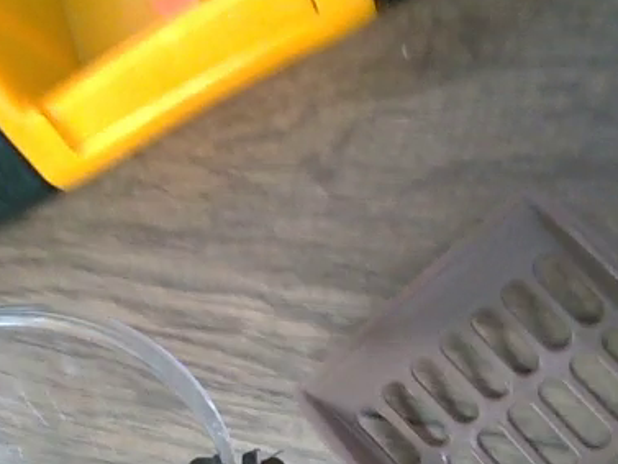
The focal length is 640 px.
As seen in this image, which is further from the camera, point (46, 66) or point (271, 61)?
point (46, 66)

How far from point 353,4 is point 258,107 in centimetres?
5.6

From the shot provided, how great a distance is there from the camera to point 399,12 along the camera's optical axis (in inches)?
8.72

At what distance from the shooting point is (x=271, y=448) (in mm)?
204

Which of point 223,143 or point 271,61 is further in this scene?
point 223,143

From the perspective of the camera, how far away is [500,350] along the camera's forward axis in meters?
0.191

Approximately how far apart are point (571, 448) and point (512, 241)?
0.193 ft

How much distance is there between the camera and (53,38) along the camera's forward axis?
0.774ft

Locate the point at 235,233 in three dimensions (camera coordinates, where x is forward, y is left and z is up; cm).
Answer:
(22.2, 2.6, -0.1)

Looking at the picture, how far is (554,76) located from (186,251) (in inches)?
5.13

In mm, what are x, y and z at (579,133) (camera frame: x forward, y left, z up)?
(198, -78, 28)

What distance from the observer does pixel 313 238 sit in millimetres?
214

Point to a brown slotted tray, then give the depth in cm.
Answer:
(556, 428), 18.2 cm

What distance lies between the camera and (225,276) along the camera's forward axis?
0.722 ft

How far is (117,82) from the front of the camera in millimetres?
196

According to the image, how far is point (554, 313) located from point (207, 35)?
129 millimetres

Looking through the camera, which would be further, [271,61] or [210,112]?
[210,112]

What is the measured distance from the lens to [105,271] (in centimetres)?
23.4
